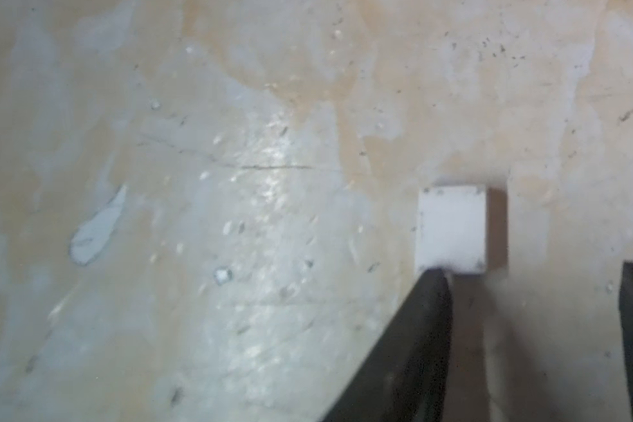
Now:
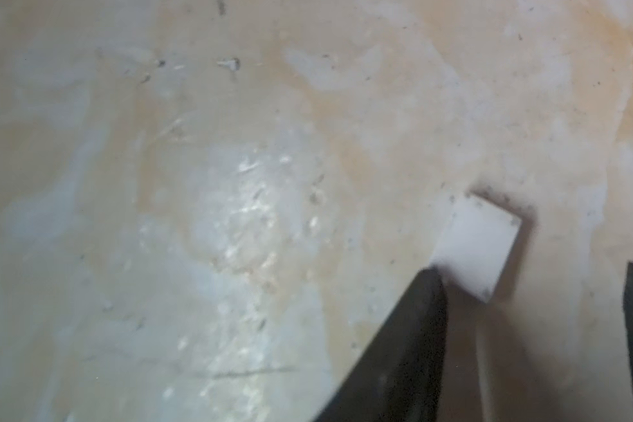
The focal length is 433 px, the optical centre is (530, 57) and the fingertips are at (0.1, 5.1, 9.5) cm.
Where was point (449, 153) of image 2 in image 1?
[454, 9]
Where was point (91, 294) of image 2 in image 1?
[142, 95]
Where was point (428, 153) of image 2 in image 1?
[435, 7]
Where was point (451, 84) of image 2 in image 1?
out of view
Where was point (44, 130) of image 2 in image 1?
out of view
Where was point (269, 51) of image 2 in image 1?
out of view
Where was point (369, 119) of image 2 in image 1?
out of view
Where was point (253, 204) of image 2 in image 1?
[280, 37]
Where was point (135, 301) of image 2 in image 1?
[179, 103]
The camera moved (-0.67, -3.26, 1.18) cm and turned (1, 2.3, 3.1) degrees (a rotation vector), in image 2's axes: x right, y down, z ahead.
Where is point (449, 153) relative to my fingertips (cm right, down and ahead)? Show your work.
In image 1: (454, 9)
Lens distortion: small
Corrected for the turn = (454, 9) rotated by (-1, -2.3, -3.1) degrees = (434, 21)
Shift in y = 21 - 153 = -132 px
Pixels from centre = 21 - 57 = -36 px
Depth = (focal length * move down - pixels from centre * move ahead) / shift = (433 * (-3.26) - (-36) * 1.18) / (-132) = (-1411.58 - (-42.48)) / (-132) = -1369.1 / (-132) = 10.4 cm
Right of the camera = (x - centre x) * depth / focal length = (449 - 530) * 10.4 / 433 = -1.9 cm
Down from the camera = (y - centre y) * depth / focal length = (153 - 57) * 10.4 / 433 = 2.3 cm
Offset = (right, down, depth) - fingertips = (-1.9, 2.3, 10.4) - (0.1, 5.1, 9.5) = (-2.0, -2.8, 0.9) cm
Between the fingers? no
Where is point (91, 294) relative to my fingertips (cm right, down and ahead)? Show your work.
In image 1: (142, 95)
Lens distortion: small, but non-square pixels can throw off triangulation
Depth: about 9.7 cm
Right of the camera: about -9.9 cm
Down from the camera: about 5.0 cm
Offset = (right, down, depth) - fingertips = (-9.9, 5.0, 9.7) - (0.1, 5.1, 9.5) = (-10.0, -0.1, 0.2) cm
Between the fingers? no
